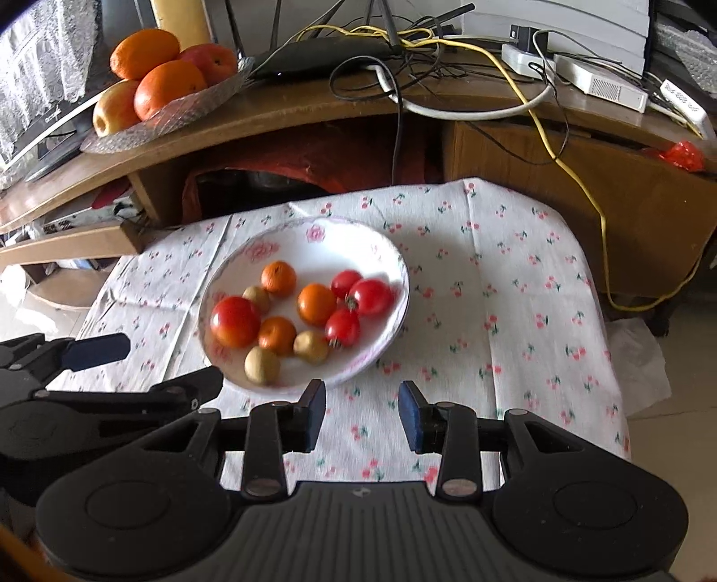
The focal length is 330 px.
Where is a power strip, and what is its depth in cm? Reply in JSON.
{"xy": [514, 57], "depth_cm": 32.9}
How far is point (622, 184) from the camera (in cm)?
28.3
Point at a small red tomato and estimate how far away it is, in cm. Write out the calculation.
Location: (342, 326)
Endpoints: (340, 309), (344, 346)
Size in the image = √((344 − 340)² + (346 − 309)²) = 37 px
Actual size ≈ 2.9 cm
Depth = focal length × actual size ÷ size in the image = 330 × 2.9 ÷ 37 = 25.9 cm
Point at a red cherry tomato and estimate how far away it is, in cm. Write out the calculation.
Location: (369, 297)
Endpoints: (347, 297), (393, 297)
Size in the image = 393 − 347 = 46 px
Actual size ≈ 3.5 cm
Depth = focal length × actual size ÷ size in the image = 330 × 3.5 ÷ 46 = 25.1 cm
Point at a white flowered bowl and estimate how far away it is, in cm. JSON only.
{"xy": [319, 247], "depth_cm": 32.4}
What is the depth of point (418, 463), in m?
0.212
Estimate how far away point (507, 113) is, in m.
0.250
